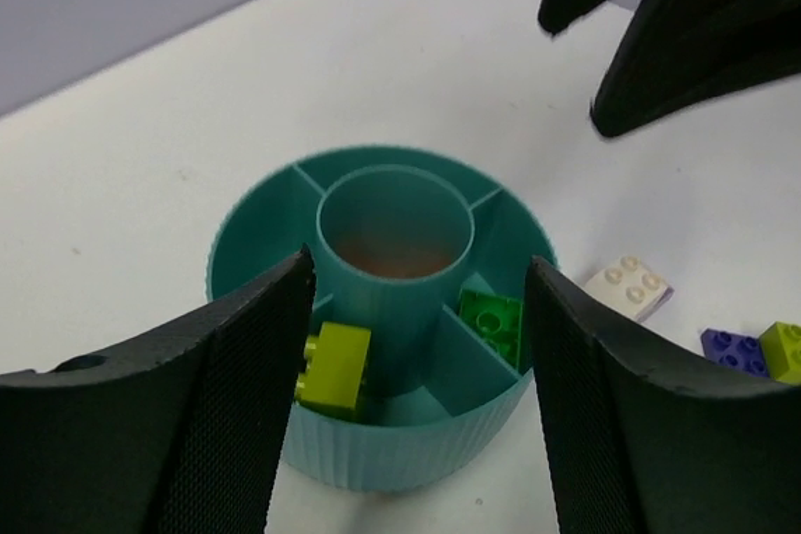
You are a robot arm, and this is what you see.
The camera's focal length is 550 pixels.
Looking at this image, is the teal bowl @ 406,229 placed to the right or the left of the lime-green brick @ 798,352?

left

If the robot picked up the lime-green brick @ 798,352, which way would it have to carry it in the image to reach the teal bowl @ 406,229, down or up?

up

